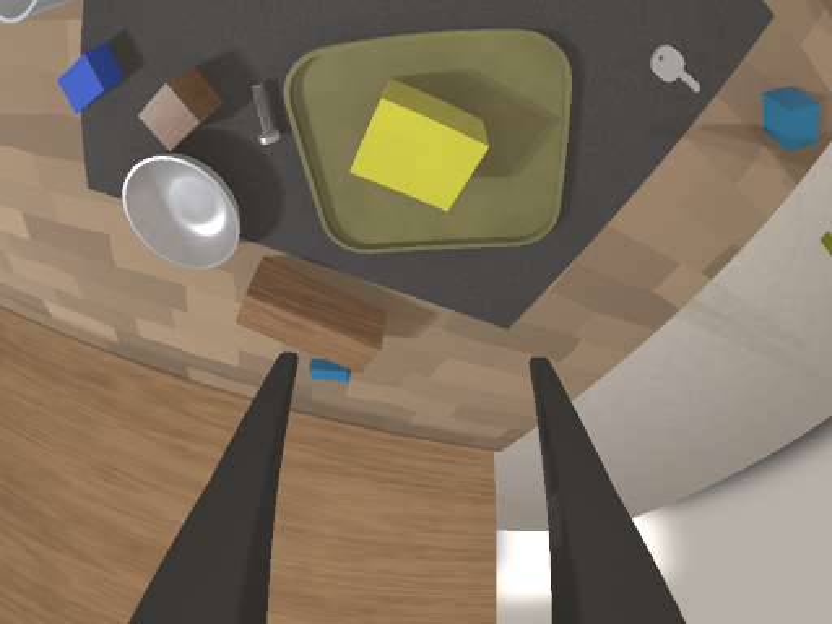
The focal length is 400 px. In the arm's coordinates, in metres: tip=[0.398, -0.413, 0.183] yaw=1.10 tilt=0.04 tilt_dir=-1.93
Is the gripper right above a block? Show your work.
Block: at (420, 145)
Spot straight below the gripper: (427, 162)
Offset right in the image ≈ -0.005 m
Offset up in the image ≈ 0.011 m
Image right, in the arm's axes = (cos(yaw), sin(yaw)) = (cos(1.10), sin(1.10)) = (0.454, 0.891)
Image up, in the arm's axes = (-sin(yaw), cos(yaw)) = (-0.891, 0.454)
Move = offset right * image right + offset up * image up = -0.005 * (0.454, 0.891) + 0.011 * (-0.891, 0.454) = (-0.012, 0.001) m
New position = tip + move = (0.398, -0.413) + (-0.012, 0.001) = (0.386, -0.412) m
Length of the move = sqrt((-0.012)^2 + 0.001^2) = 0.012 m
Lined up (within 0.02 m)? 0.012 < 0.02, so yes
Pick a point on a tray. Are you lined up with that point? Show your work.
Tray: at (462, 77)
Spot straight below the gripper: (427, 162)
Offset right in the image ≈ 0.019 m
Offset up in the image ≈ 0.042 m
Image right, in the arm's axes = (cos(yaw), sin(yaw)) = (cos(1.10), sin(1.10)) = (0.454, 0.891)
Image up, in the arm's axes = (-sin(yaw), cos(yaw)) = (-0.891, 0.454)
Move = offset right * image right + offset up * image up = 0.019 * (0.454, 0.891) + 0.042 * (-0.891, 0.454) = (-0.029, 0.036) m
New position = tip + move = (0.398, -0.413) + (-0.029, 0.036) = (0.369, -0.377) m
Length of the move = sqrt((-0.029)^2 + 0.036^2) = 0.046 m
Lined up (within 0.02 m)? 0.046 >= 0.02, so no
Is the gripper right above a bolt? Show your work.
Bolt: at (265, 117)
Spot straight below the gripper: (427, 162)
Offset right in the image ≈ -0.112 m
Offset up in the image ≈ 0.017 m
Image right, in the arm's axes = (cos(yaw), sin(yaw)) = (cos(1.10), sin(1.10)) = (0.454, 0.891)
Image up, in the arm's axes = (-sin(yaw), cos(yaw)) = (-0.891, 0.454)
Move = offset right * image right + offset up * image up = -0.112 * (0.454, 0.891) + 0.017 * (-0.891, 0.454) = (-0.066, -0.092) m
New position = tip + move = (0.398, -0.413) + (-0.066, -0.092) = (0.332, -0.505) m
Length of the move = sqrt((-0.066)^2 + (-0.092)^2) = 0.113 m
Lined up (within 0.02 m)? 0.113 >= 0.02, so no
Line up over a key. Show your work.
Key: at (671, 67)
Spot straight below the gripper: (427, 162)
Offset right in the image ≈ 0.160 m
Offset up in the image ≈ 0.075 m
Image right, in the arm's axes = (cos(yaw), sin(yaw)) = (cos(1.10), sin(1.10)) = (0.454, 0.891)
Image up, in the arm's axes = (-sin(yaw), cos(yaw)) = (-0.891, 0.454)
Move = offset right * image right + offset up * image up = 0.160 * (0.454, 0.891) + 0.075 * (-0.891, 0.454) = (0.006, 0.177) m
New position = tip + move = (0.398, -0.413) + (0.006, 0.177) = (0.404, -0.236) m
Length of the move = sqrt(0.006^2 + 0.177^2) = 0.177 m
Lined up before moving (within 0.02 m)? 0.177 >= 0.02, so no
